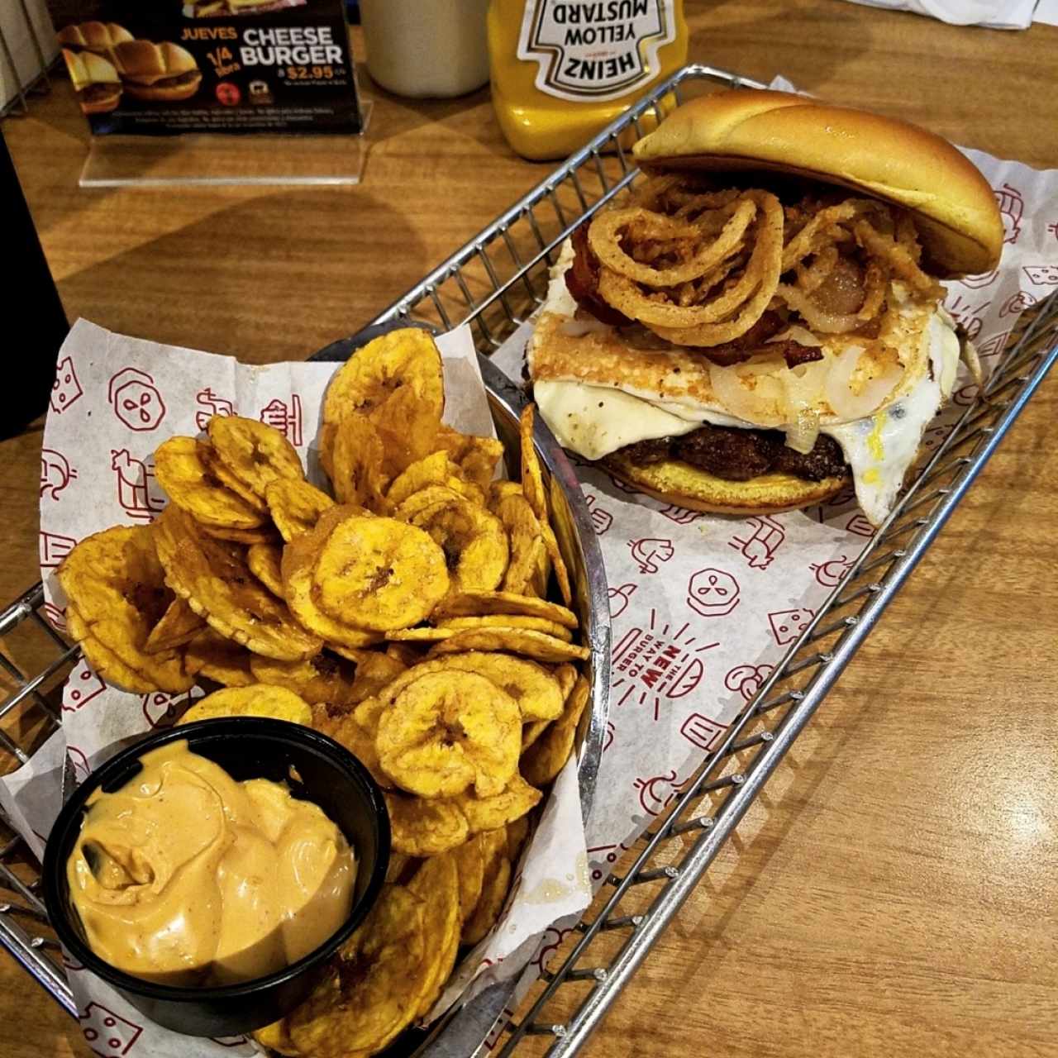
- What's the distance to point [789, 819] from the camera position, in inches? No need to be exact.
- Looks like 15 inches.
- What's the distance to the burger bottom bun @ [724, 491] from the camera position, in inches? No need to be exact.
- Looks like 17 inches.
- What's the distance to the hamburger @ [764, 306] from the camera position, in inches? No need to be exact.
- Looks like 16 inches.
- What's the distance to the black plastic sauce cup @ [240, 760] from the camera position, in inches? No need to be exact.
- Looks like 13 inches.
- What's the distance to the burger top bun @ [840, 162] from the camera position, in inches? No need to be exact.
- Looks like 16 inches.
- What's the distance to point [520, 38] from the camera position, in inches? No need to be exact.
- Looks like 21 inches.
